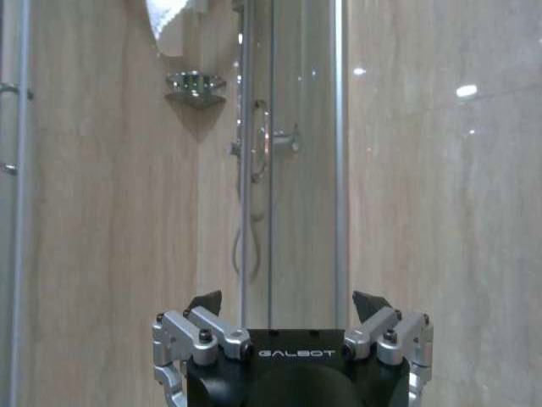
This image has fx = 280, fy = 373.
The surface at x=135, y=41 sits 1.259 meters from the camera.
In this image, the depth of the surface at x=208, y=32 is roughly 1.485 meters.
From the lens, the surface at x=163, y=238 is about 1.341 meters away.
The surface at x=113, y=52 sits 1.186 meters from the camera.
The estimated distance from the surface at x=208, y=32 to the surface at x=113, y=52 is 0.497 meters.
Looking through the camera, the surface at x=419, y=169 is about 0.802 meters away.
